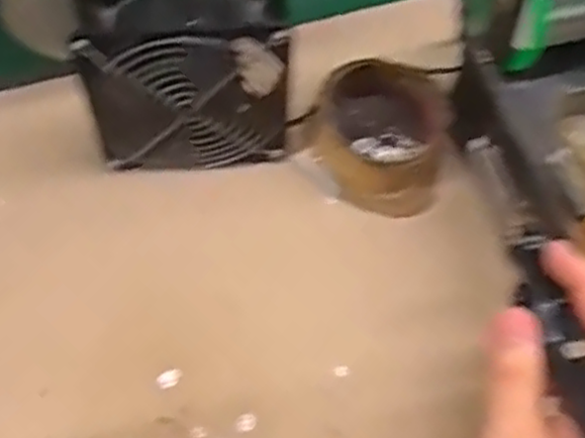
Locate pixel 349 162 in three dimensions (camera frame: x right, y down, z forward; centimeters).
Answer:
(3.6, -3.6, 47.8)

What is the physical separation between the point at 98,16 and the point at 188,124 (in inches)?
3.15

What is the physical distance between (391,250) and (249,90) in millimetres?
137

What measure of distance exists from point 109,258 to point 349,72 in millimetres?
193

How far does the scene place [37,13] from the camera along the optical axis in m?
0.425

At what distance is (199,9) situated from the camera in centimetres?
39.0

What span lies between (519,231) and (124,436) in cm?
23.4

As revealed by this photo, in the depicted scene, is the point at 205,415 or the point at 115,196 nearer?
the point at 205,415

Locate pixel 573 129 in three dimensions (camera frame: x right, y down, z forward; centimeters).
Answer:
(15.5, -4.9, 41.4)

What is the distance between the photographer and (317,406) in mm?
401

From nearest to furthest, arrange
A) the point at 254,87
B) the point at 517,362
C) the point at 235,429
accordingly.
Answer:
the point at 517,362, the point at 235,429, the point at 254,87

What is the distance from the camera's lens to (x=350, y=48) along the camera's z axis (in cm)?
53.6

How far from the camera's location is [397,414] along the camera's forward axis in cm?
40.1

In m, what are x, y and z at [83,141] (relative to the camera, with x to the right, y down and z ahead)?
(-0.135, -0.050, 0.471)

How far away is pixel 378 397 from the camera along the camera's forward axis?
403mm

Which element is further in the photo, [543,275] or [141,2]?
[141,2]

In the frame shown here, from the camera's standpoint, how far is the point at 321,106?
0.483 m

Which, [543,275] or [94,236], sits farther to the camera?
[94,236]

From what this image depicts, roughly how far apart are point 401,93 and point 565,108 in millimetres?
113

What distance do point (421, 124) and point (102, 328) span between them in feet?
0.814

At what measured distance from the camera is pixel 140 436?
392mm

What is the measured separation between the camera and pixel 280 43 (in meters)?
0.394

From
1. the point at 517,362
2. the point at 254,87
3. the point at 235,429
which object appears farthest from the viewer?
the point at 254,87
